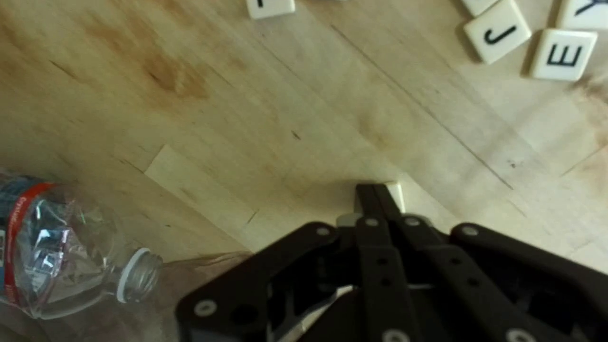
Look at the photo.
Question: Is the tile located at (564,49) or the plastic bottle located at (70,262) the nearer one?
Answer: The tile.

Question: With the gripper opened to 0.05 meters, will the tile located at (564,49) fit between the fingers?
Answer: Yes.

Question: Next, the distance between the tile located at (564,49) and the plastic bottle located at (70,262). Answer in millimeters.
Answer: Around 234 millimeters.

